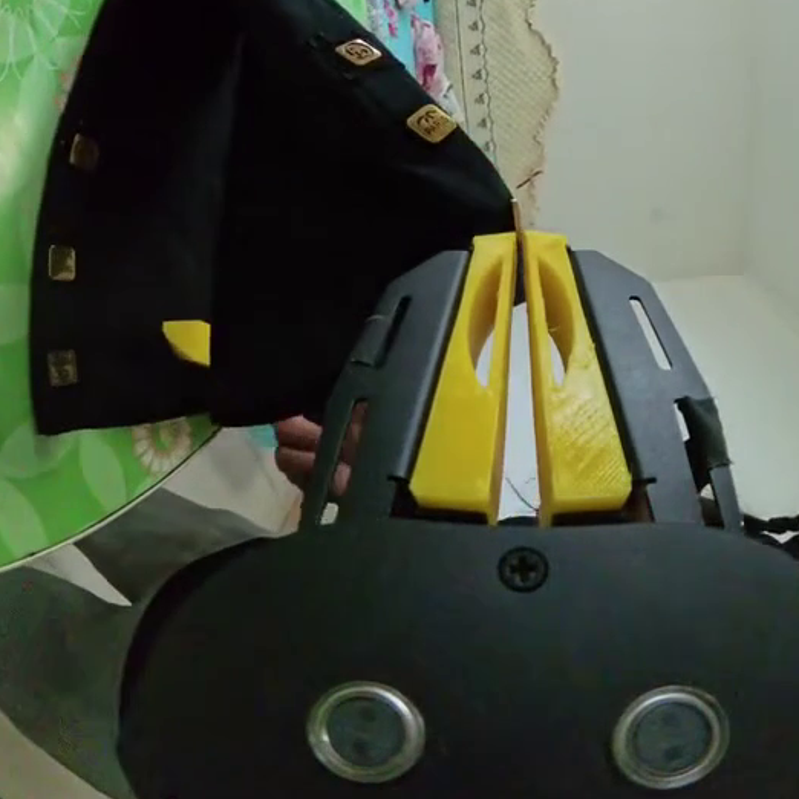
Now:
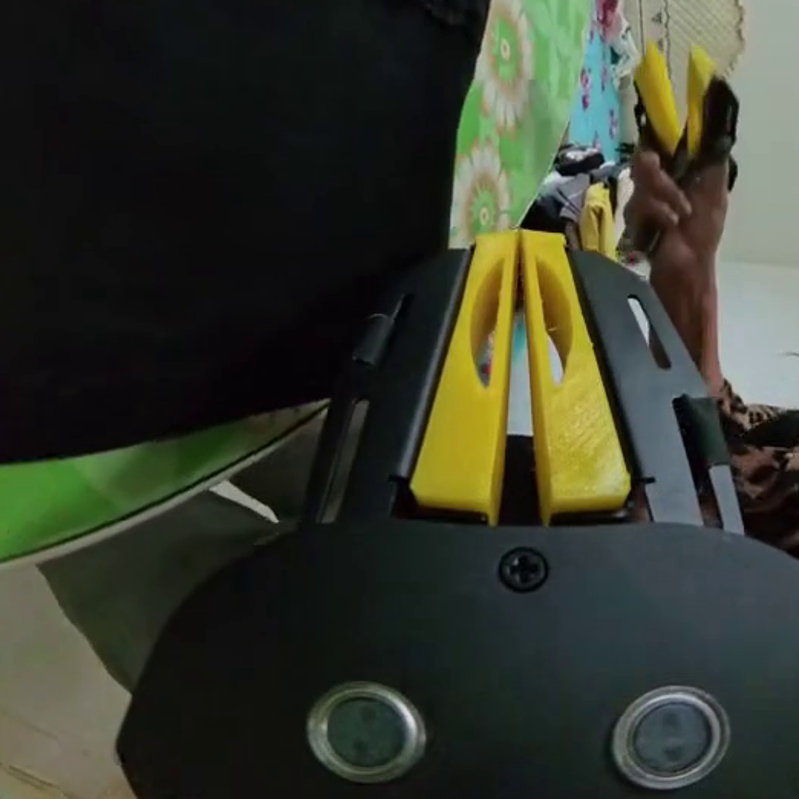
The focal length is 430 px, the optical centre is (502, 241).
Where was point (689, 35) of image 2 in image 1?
[507, 88]
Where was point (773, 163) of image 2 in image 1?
[599, 204]
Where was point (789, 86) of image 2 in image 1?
[607, 131]
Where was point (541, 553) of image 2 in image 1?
on the gripper
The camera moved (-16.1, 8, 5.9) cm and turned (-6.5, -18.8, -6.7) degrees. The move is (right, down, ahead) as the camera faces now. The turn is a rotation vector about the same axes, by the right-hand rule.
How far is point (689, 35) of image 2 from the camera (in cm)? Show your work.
Same point in image 1: (507, 88)
Lens distortion: too large to triangulate
Depth by eye ≈ 247.3 cm
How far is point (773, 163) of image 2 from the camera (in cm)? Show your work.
Same point in image 1: (599, 204)
Lens distortion: too large to triangulate
Depth by eye ≈ 261.1 cm
